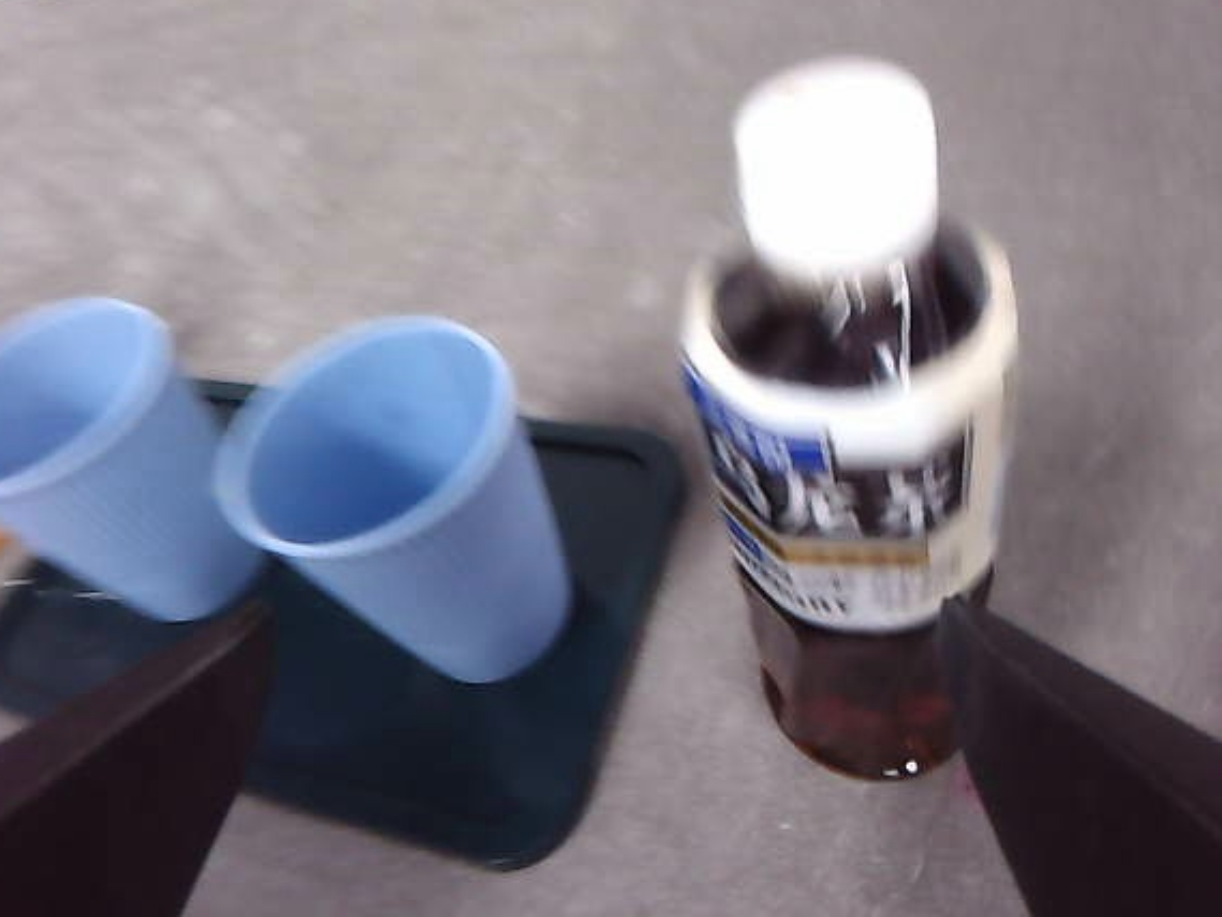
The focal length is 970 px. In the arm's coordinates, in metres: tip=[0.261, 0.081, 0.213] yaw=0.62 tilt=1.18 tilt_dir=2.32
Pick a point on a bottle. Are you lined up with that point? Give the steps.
Bottle: at (853, 342)
Where the gripper would land if lowered straight down: below the picture
Gap right in the picture ≈ 0.039 m
Gap up in the picture ≈ 0.051 m
Picture right, in the arm's axes = (cos(yaw), sin(yaw)) = (cos(0.62), sin(0.62)) = (0.814, 0.581)
Picture up, in the arm's axes = (-sin(yaw), cos(yaw)) = (-0.581, 0.814)
Move = gap right × picture right + gap up × picture up = 0.039 × (0.814, 0.581) + 0.051 × (-0.581, 0.814) = (0.002, 0.064) m
Target = tip + move = (0.261, 0.081) + (0.002, 0.064) = (0.263, 0.145) m
Distance to move = √(0.002² + 0.064²) = 0.064 m
Lined up (within 0.02 m)? 0.064 ≥ 0.02, so no
